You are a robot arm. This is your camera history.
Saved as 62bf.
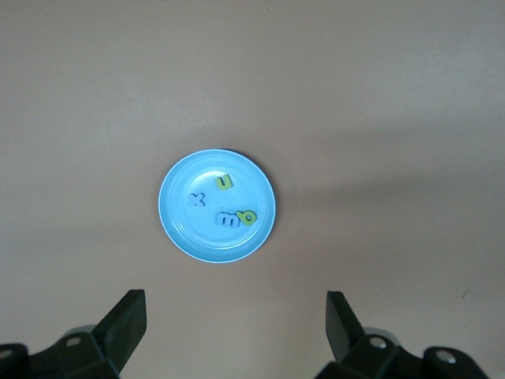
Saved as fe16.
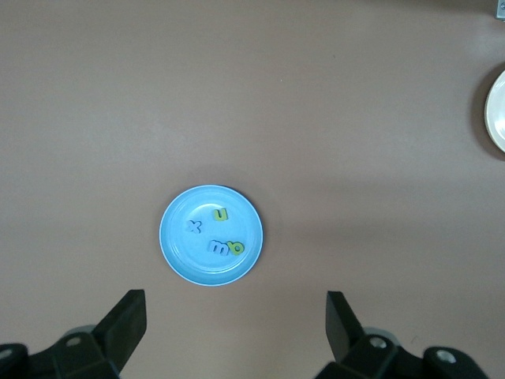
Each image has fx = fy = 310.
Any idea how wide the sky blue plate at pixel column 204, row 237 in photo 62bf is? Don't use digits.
two hundred one millimetres
